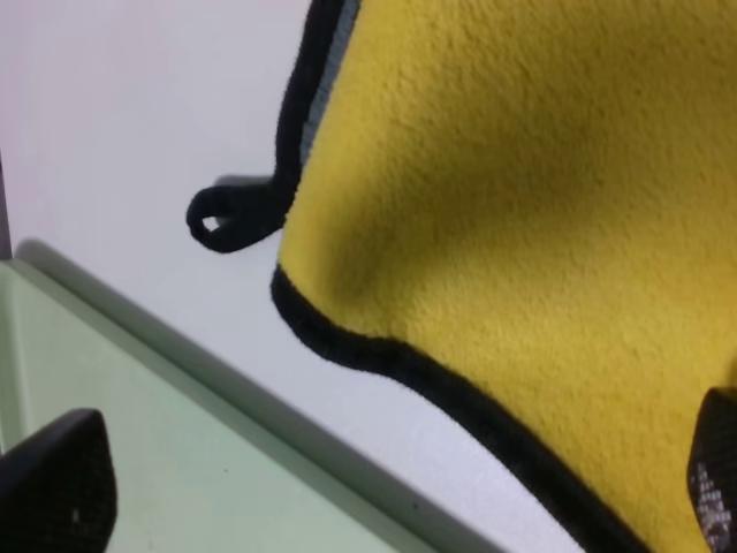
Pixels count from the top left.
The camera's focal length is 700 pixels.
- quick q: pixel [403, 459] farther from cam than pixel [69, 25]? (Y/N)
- N
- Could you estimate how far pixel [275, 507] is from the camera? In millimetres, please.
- roughly 265 millimeters
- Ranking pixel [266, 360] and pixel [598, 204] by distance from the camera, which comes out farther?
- pixel [266, 360]
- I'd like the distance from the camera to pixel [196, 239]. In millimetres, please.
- roughly 235 millimeters
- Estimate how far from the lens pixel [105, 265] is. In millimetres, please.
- roughly 298 millimeters
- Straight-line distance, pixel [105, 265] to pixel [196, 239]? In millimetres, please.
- roughly 83 millimeters
